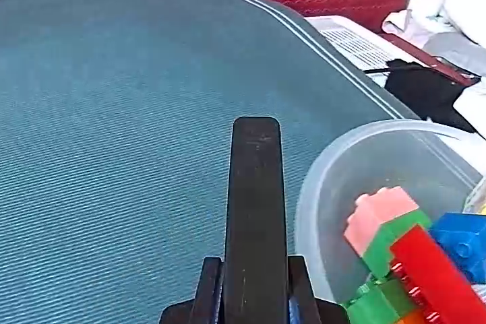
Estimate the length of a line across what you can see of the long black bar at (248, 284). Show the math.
Real size ≈ 1.6 cm
Opposite edges: (224, 284), (287, 284)
Size in the image = 287 − 224 = 63 px
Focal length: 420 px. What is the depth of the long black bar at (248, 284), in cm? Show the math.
Depth = focal length × real size ÷ size in the image = 420 × 1.6 ÷ 63 = 10.7 cm
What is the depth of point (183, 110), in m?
0.299
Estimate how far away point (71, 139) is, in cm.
25.7
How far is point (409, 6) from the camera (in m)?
1.124
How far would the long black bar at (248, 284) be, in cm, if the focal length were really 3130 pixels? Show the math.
Depth = focal length × real size ÷ size in the image = 3130 × 1.6 ÷ 63 = 79.5 cm
